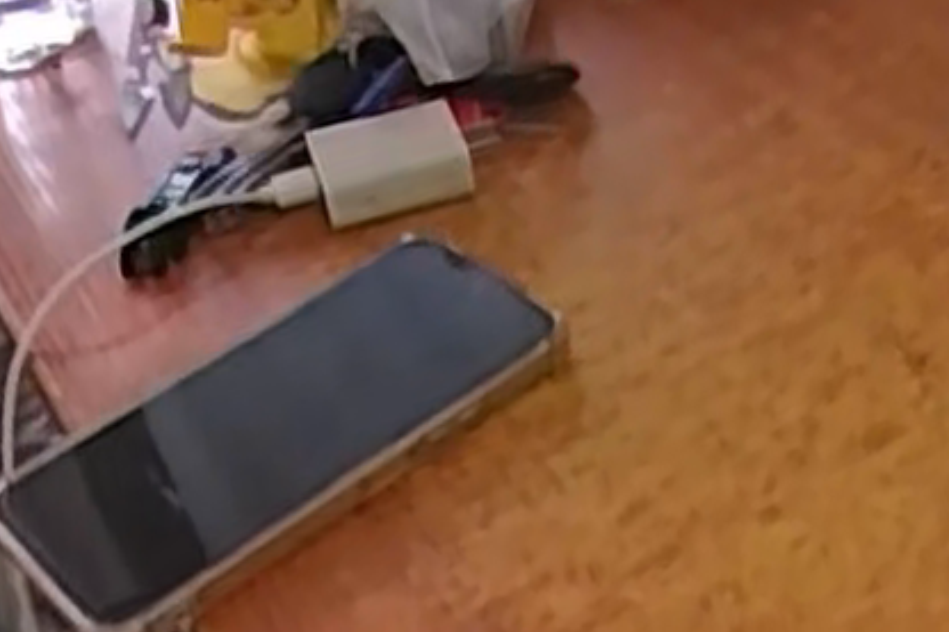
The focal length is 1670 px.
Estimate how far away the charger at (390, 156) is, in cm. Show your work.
Edge pixels: (317, 183), (468, 145)
Actual size: about 5.6 cm
Apparent size = sqrt((468 - 317)^2 + (183 - 145)^2) = 156 px
Distance = focal length * actual size / apparent size = 1670 * 5.6 / 156 = 59.9 cm
